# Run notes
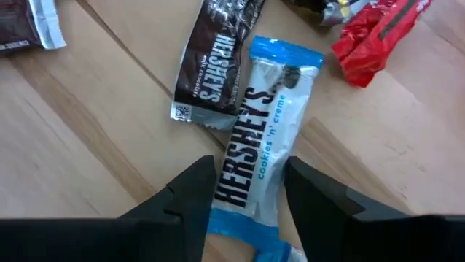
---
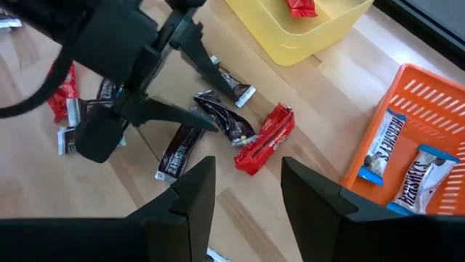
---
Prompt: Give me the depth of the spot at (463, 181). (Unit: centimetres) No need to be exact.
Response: 22 cm.

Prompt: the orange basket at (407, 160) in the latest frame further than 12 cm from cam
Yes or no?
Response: Yes.

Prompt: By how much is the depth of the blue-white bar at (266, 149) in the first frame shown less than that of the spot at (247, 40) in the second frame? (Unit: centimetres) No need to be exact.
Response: 22 cm.

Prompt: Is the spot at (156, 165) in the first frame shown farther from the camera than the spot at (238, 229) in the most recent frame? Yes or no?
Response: No.

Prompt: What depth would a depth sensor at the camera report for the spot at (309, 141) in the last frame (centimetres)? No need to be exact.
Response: 26 cm.

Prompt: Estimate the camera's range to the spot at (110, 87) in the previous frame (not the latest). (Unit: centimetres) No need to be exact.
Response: 11 cm.

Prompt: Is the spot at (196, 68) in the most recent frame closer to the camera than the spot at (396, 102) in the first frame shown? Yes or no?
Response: No.

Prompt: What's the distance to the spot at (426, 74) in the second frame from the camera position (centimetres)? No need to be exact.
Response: 23 cm.

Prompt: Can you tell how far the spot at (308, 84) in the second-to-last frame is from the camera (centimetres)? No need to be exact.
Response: 10 cm.

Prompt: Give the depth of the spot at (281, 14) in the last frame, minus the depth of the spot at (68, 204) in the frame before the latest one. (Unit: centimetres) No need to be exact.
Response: 22 cm.

